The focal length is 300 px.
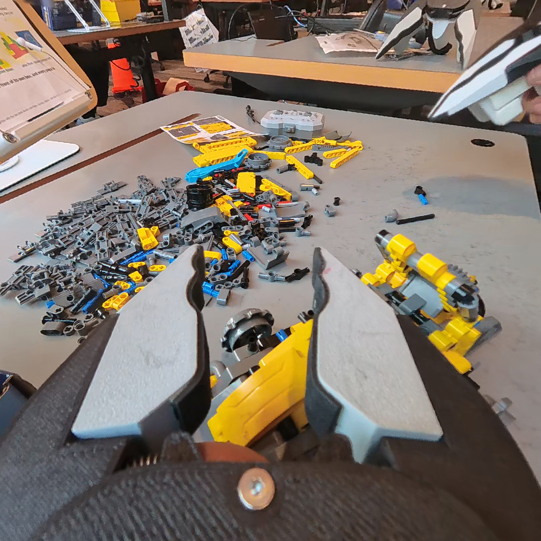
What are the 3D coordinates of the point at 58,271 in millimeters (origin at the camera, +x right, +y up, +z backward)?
(-194, -1, -268)

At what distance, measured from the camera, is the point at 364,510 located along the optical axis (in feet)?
0.15

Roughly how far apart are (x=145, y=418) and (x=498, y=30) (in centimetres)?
123.5

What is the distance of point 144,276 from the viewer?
26.9 cm

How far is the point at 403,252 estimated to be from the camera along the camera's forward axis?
13.6 cm

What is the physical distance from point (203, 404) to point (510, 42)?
0.44 metres

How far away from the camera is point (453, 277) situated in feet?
0.42

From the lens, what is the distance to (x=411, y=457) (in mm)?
58

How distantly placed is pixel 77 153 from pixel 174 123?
0.19 m

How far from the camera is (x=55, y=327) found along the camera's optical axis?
0.22 m

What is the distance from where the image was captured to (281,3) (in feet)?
11.19

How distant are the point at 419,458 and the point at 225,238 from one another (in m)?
0.27

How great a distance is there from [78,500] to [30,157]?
0.58m

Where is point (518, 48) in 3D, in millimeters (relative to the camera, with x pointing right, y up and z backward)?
(233, 209, -302)

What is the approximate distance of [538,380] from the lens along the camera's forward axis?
205 millimetres

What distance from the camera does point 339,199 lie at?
1.201 feet

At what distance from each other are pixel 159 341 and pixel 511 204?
441 mm

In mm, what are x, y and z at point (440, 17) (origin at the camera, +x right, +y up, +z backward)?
(310, 465, -584)
